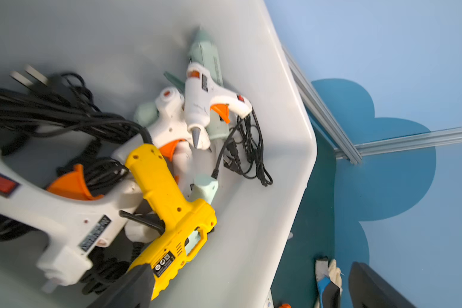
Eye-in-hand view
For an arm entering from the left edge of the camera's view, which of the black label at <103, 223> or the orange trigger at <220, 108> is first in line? the black label
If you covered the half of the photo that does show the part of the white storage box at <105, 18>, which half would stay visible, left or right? right
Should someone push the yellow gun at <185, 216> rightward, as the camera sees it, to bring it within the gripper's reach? yes
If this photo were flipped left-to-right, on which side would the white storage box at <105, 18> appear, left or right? right
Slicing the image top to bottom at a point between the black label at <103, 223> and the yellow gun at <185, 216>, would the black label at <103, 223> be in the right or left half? left
